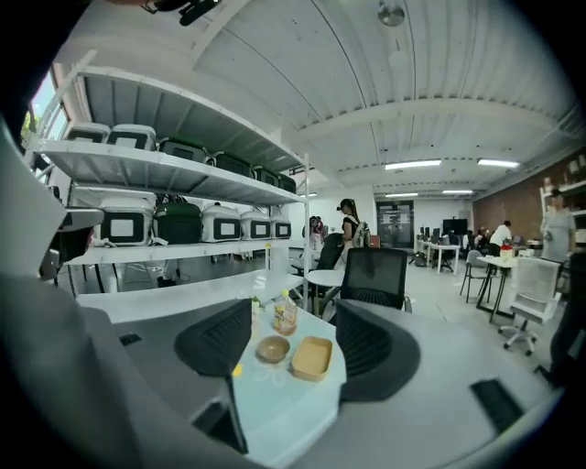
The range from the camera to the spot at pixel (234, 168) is 85.2 cm.
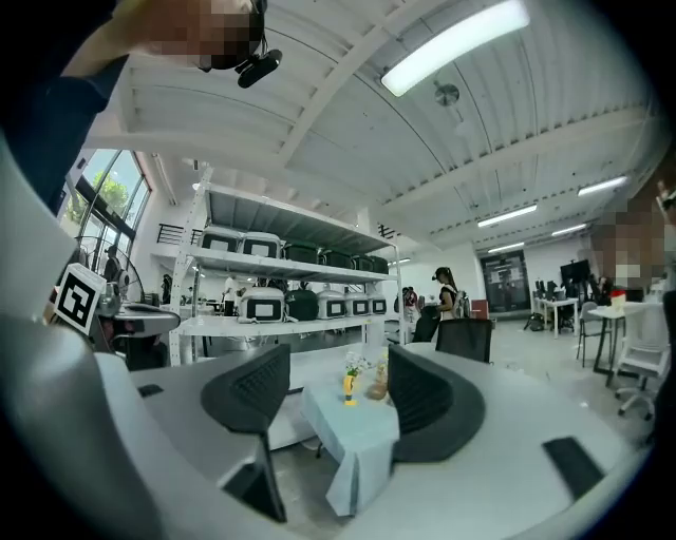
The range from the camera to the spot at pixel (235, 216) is 115.6 cm.
